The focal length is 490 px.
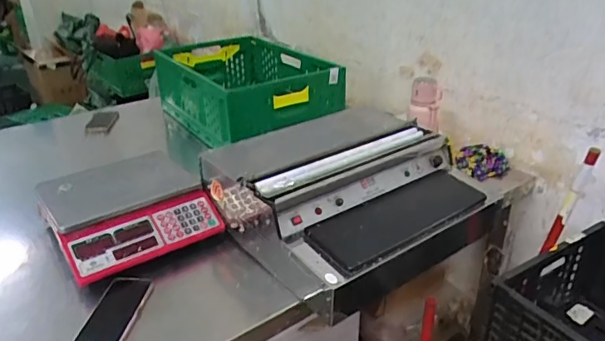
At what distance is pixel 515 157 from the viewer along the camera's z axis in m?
1.146

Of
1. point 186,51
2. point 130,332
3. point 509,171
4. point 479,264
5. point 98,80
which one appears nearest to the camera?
point 130,332

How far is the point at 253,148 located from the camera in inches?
40.96

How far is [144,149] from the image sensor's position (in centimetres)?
169.5

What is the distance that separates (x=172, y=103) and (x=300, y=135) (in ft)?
2.381

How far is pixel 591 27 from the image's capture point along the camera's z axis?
1.057 metres

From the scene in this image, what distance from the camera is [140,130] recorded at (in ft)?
5.411

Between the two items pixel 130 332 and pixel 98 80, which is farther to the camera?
pixel 98 80

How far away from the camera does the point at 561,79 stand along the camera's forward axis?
1066mm

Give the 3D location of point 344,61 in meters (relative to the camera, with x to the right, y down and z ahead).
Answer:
(0.120, -0.310, 1.397)

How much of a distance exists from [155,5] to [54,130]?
1144 millimetres

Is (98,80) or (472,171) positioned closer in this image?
(472,171)

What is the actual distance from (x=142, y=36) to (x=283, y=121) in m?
1.449

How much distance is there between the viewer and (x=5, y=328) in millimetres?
826

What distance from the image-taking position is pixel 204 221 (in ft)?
3.299

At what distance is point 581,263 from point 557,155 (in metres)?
0.242

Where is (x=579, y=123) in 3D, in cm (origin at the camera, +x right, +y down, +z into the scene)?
(59.7, -10.1, 105.1)

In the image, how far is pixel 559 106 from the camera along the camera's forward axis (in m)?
1.111

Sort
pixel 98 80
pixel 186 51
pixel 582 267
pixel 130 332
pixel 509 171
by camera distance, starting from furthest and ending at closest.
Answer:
pixel 98 80, pixel 186 51, pixel 509 171, pixel 582 267, pixel 130 332

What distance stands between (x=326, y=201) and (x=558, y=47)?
680 mm

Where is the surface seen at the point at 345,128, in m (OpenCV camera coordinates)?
(0.091, -0.089, 1.036)

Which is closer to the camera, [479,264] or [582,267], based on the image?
[582,267]

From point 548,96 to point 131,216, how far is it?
93.6 centimetres
